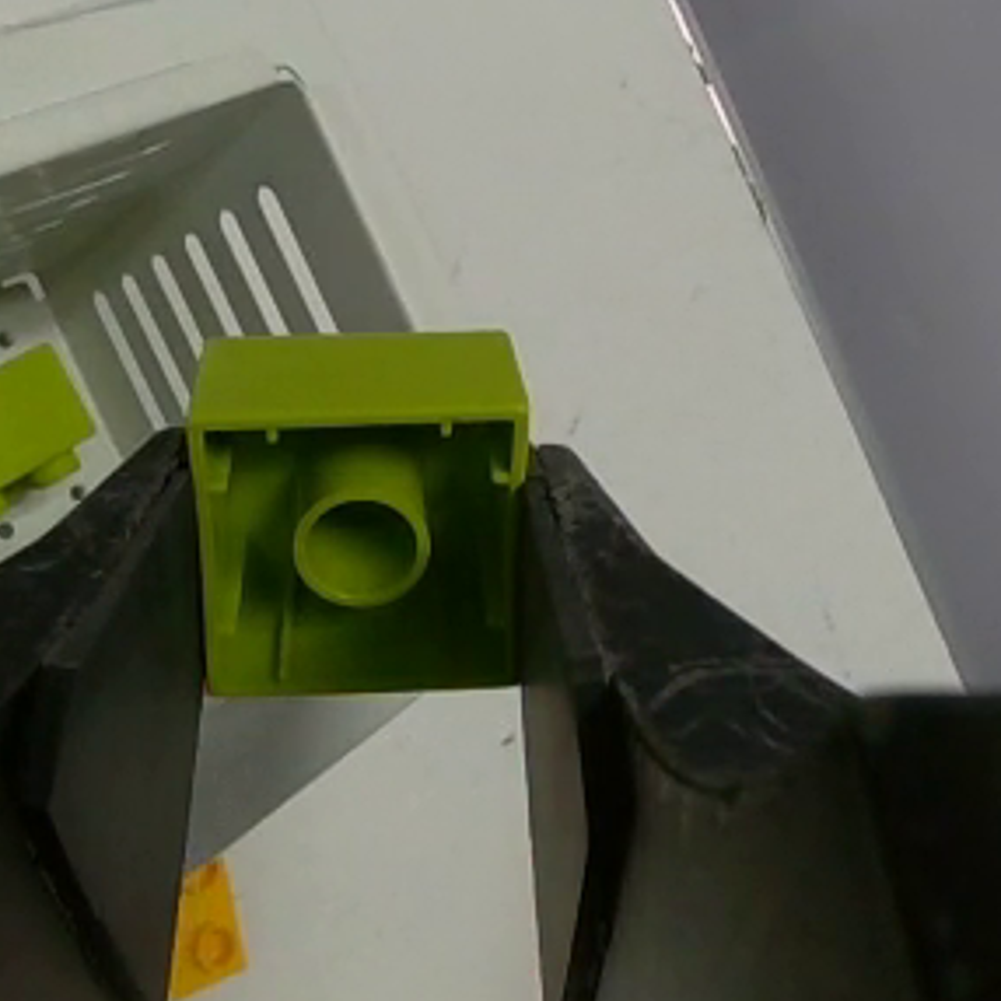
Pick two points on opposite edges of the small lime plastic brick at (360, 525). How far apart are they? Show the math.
Actual size ≈ 3.5 cm
Edges: (356, 339), (365, 692)
Size in pixels = √((365 - 356)² + (692 - 339)²) = 353 px
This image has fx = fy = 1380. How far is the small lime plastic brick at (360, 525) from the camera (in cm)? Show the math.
Depth = focal length · actual size / size in pixels = 1380 · 3.5 / 353 = 13.7 cm
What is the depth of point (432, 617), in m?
0.14
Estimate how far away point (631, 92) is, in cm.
45.5
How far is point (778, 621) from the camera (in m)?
0.43
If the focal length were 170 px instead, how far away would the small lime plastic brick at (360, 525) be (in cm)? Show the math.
Depth = focal length · actual size / size in pixels = 170 · 3.5 / 353 = 1.7 cm
